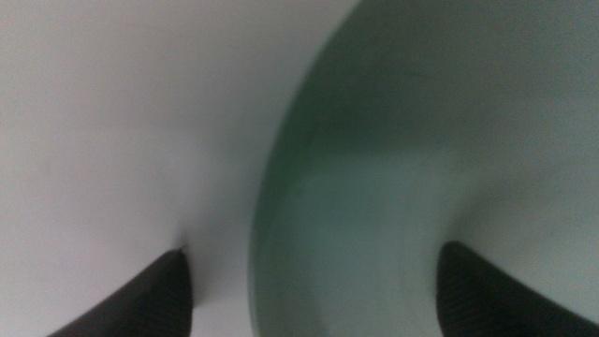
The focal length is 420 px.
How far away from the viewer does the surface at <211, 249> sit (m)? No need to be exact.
0.12
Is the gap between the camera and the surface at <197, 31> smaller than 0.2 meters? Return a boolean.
True
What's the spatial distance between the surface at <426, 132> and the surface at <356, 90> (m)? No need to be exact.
0.02
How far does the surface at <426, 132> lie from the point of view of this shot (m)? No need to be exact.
0.12
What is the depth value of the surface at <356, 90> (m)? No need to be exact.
0.11
